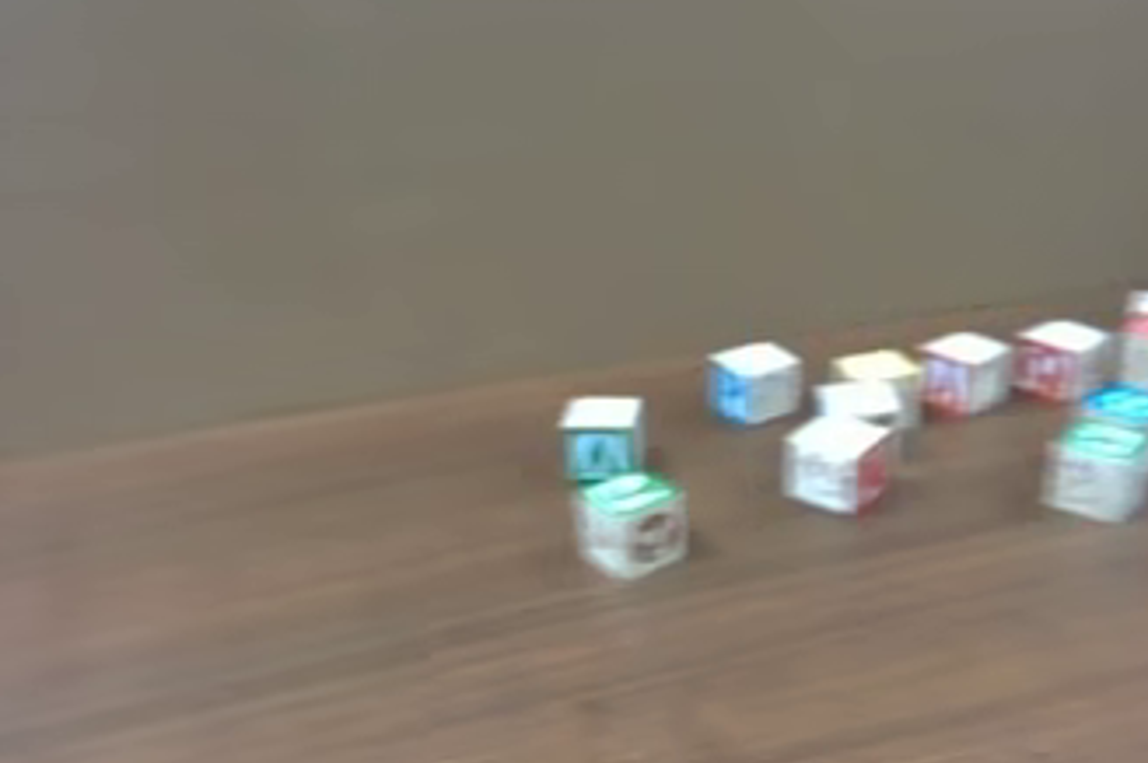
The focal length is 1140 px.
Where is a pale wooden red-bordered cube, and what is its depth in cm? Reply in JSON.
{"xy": [1062, 351], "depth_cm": 56.1}
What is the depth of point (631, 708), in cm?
38.3
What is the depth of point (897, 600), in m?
0.428
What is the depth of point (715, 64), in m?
0.586
